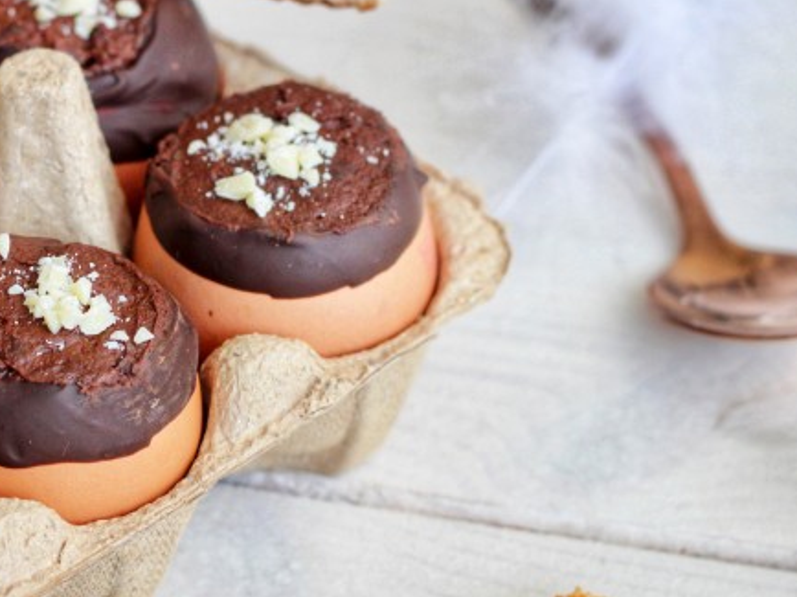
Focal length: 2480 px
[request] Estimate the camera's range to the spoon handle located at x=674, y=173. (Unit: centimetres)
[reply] 48 centimetres
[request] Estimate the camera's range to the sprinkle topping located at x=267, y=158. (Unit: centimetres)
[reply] 38 centimetres
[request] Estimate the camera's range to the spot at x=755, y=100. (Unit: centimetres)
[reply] 51 centimetres
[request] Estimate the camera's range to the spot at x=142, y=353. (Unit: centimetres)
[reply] 35 centimetres
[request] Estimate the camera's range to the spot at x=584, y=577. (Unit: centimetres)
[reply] 40 centimetres
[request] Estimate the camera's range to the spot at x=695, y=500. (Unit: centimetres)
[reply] 42 centimetres
